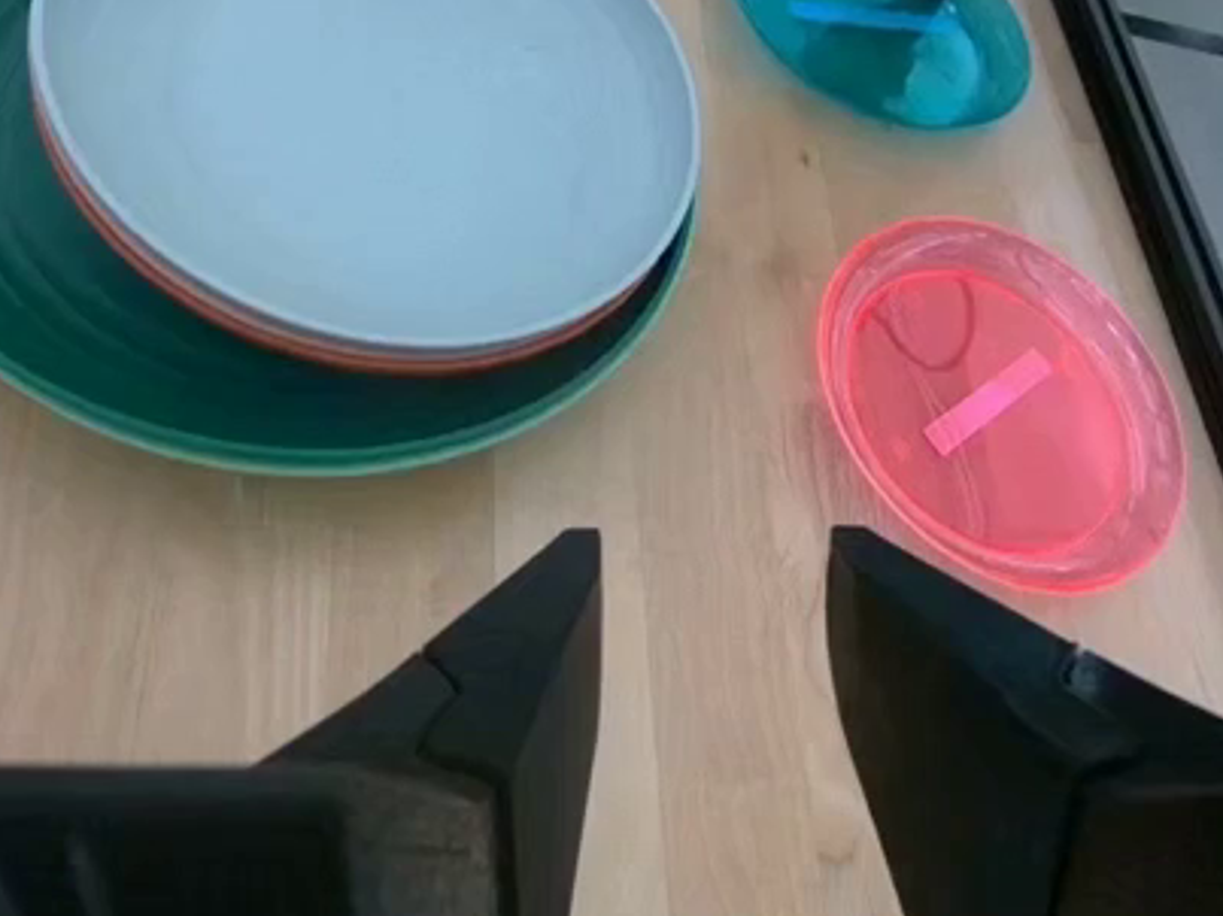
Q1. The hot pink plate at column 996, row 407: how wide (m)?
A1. Approximately 0.153m

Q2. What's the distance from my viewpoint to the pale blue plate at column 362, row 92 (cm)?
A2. Approximately 30.1cm

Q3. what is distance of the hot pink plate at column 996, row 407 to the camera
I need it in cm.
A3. Approximately 37.0cm

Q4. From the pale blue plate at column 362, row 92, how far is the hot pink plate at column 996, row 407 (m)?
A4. Approximately 0.252m

